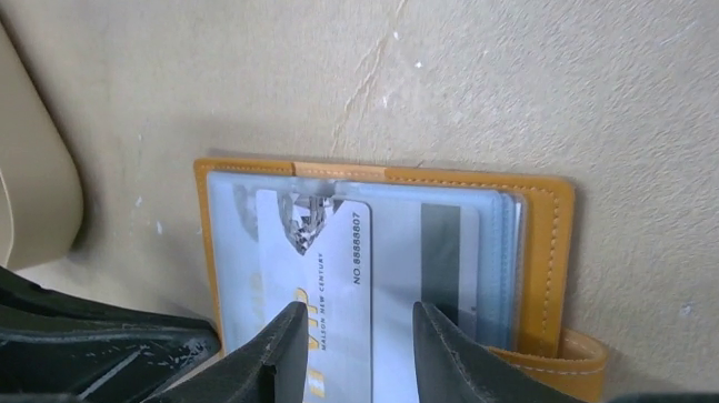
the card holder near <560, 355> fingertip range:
0.06 metres
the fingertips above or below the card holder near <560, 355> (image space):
above
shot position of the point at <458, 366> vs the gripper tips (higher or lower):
lower
